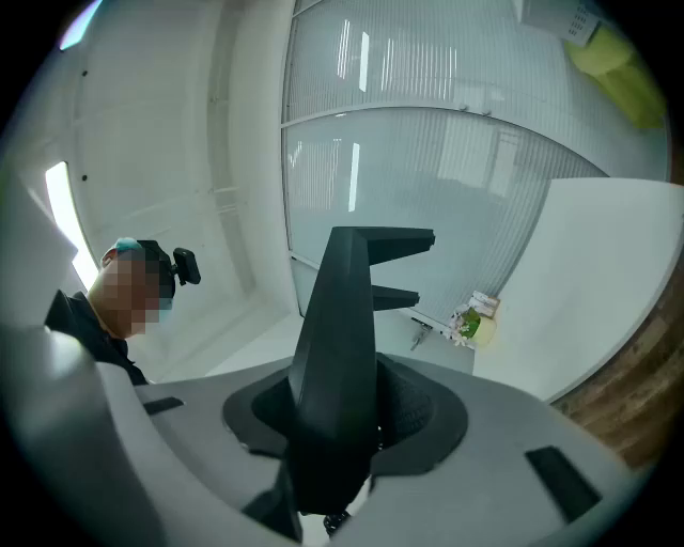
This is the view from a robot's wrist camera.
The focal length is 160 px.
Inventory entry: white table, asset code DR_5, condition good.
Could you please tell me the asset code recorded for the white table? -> The asset code recorded for the white table is DR_5.
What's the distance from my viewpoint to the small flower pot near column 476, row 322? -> about 566 millimeters
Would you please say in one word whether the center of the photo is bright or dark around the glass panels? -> Bright.
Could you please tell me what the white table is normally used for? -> It is normally used as a flat surface for placing things on or working at.
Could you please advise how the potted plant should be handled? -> Hold it gently by its pot and keep it upright so that the leaves and flowers aren't damaged.
